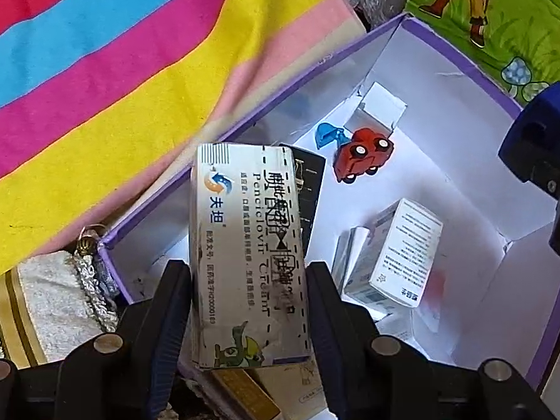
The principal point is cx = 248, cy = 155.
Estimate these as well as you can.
Give the red toy car's coordinates in the camera frame, in inches, with axes x right, y down, z forward. (4.0, -0.6, 12.1)
